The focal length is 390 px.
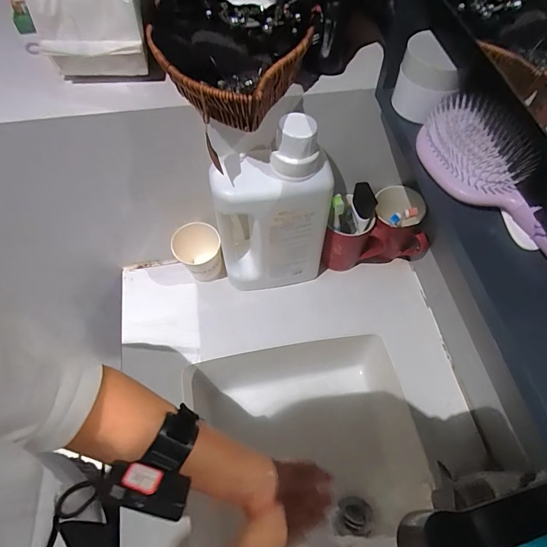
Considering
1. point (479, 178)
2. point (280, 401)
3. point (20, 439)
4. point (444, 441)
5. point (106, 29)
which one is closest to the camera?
point (20, 439)

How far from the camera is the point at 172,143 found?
0.508 m

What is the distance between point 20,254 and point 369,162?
0.556 meters

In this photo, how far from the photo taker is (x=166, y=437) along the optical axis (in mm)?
366

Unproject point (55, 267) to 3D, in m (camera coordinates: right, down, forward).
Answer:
(-0.355, -0.009, 0.649)

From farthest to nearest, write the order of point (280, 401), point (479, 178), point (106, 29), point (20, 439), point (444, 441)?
point (280, 401), point (444, 441), point (106, 29), point (479, 178), point (20, 439)

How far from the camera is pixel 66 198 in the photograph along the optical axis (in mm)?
556

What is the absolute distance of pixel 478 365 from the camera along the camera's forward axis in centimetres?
57.6

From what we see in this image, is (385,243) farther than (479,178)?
Yes

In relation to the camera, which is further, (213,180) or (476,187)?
(213,180)

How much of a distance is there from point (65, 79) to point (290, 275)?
39.1 cm

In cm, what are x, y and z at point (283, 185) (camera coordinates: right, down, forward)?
(1.3, -10.7, 48.2)

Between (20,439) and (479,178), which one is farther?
(479,178)

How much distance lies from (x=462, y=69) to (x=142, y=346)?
555mm

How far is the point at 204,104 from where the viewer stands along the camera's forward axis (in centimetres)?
41.2

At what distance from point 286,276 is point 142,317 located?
0.246 meters

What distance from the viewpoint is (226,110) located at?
408 mm

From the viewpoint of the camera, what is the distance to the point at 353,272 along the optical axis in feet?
2.260

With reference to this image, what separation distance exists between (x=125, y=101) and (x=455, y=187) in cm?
36.9

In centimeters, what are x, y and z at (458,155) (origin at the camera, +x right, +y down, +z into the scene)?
(16.7, -10.6, 34.8)

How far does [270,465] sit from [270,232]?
29.4 centimetres

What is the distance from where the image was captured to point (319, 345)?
626mm

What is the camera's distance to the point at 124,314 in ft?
2.105
